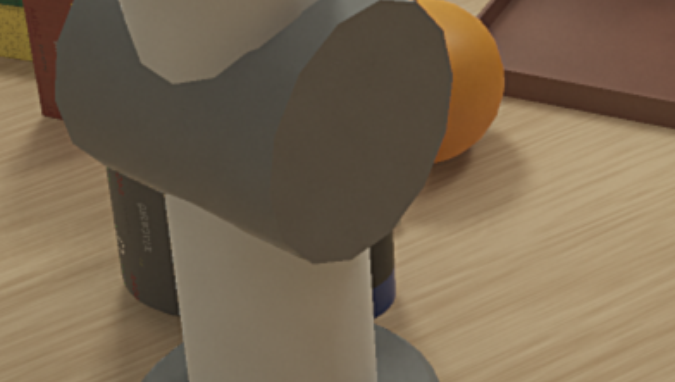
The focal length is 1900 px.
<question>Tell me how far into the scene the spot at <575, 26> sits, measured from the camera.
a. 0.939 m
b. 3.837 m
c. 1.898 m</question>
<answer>a</answer>
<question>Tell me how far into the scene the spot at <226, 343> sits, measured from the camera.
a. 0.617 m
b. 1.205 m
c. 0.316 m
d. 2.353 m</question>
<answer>a</answer>
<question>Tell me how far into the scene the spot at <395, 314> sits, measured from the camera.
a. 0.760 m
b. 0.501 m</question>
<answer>a</answer>
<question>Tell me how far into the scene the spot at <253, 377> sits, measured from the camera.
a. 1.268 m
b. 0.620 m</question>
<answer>b</answer>
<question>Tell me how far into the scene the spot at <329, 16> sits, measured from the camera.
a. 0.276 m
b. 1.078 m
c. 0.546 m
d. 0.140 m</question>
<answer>c</answer>
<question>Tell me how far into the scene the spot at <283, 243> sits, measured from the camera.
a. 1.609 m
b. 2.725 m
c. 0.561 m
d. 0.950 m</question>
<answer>c</answer>
